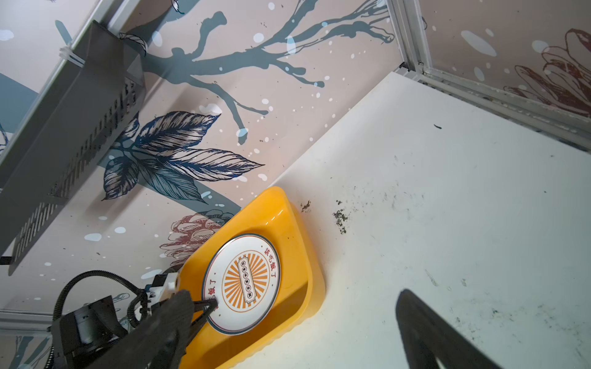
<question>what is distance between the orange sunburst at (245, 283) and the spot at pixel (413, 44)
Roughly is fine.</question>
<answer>About 61 cm apart.</answer>
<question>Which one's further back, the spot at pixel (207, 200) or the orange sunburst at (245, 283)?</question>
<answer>The spot at pixel (207, 200) is further.</answer>
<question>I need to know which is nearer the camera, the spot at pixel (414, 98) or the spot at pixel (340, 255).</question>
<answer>Closer: the spot at pixel (340, 255)</answer>
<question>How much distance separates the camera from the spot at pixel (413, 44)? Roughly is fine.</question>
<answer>Around 45 cm.</answer>
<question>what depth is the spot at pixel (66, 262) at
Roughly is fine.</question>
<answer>The camera is 55 cm from the spot at pixel (66, 262).</answer>
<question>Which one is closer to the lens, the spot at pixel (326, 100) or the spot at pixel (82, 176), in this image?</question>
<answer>The spot at pixel (82, 176) is closer.</answer>
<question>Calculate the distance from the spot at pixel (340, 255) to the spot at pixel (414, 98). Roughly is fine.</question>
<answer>Roughly 32 cm.</answer>
